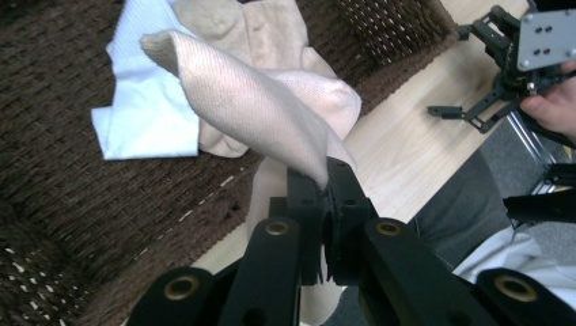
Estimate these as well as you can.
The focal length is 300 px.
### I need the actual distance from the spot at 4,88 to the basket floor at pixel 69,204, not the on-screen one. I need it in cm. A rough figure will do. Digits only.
11

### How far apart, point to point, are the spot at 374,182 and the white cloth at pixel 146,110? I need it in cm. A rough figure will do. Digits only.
26

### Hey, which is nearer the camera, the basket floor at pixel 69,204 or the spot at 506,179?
basket floor at pixel 69,204

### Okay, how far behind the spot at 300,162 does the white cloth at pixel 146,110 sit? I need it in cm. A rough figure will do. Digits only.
17

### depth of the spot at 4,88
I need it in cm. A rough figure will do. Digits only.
25

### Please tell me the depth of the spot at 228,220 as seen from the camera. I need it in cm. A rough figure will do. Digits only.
20

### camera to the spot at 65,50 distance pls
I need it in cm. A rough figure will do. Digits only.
27

